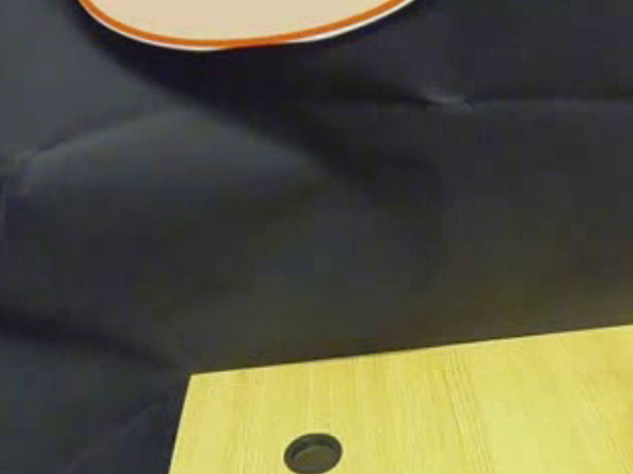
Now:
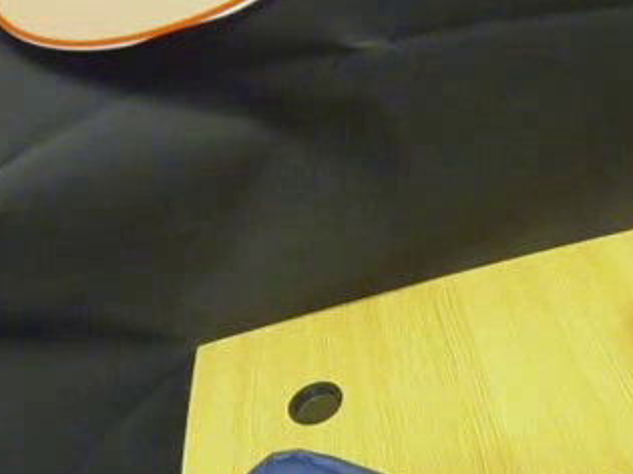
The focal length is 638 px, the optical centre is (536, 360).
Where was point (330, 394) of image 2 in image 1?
[329, 447]
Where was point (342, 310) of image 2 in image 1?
[348, 363]
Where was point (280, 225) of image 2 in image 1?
[309, 266]
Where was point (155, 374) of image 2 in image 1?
[145, 396]
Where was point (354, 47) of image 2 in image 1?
[430, 100]
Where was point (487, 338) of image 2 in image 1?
[493, 409]
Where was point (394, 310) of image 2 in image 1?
[401, 368]
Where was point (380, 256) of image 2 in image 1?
[400, 312]
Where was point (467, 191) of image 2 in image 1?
[500, 261]
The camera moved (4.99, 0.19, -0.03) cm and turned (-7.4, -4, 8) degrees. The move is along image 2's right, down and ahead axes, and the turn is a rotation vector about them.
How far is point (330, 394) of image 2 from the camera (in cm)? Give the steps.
In image 1: (329, 447)
Lens distortion: too large to triangulate
Depth by eye ≈ 57.4 cm
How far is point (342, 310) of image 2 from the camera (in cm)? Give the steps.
In image 1: (348, 363)
Lens distortion: too large to triangulate
Depth by eye ≈ 64.7 cm
